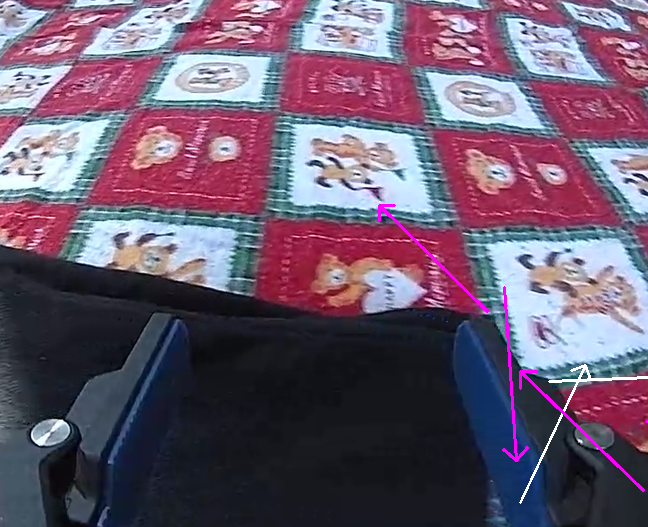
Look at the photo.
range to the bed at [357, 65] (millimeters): 392
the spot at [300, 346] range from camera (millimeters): 195
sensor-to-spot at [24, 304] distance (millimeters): 199
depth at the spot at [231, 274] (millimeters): 236
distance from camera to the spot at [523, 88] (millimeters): 388
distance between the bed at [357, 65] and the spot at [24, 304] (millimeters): 294
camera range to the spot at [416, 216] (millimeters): 269
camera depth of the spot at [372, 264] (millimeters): 244
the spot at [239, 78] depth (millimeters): 366
